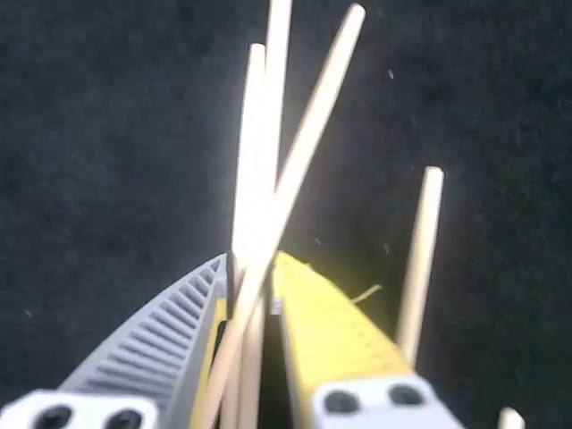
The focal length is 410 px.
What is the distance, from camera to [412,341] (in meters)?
0.14

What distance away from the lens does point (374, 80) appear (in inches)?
5.10

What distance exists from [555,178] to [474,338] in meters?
0.06

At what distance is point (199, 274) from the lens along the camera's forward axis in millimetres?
115

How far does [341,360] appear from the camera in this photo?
8.7cm

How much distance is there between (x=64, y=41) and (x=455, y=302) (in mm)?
148

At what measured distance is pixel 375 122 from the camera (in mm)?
131

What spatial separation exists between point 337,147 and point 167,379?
8.3cm

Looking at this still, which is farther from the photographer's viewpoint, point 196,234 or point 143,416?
point 196,234

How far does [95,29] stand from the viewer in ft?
0.40

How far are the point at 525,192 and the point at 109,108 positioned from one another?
0.14 m

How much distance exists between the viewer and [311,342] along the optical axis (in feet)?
0.30

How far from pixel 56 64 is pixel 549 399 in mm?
196

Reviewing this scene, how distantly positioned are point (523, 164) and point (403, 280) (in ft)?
0.18

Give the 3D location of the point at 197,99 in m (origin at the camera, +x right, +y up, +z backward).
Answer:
(-0.024, 0.034, -0.125)

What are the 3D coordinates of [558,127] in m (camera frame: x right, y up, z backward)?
(0.095, 0.027, -0.136)

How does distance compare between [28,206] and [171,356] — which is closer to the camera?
[171,356]

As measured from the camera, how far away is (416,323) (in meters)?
0.14

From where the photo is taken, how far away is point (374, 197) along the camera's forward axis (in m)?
0.13

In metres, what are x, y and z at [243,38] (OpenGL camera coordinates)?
(-0.010, 0.052, -0.125)

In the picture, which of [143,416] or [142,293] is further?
[142,293]
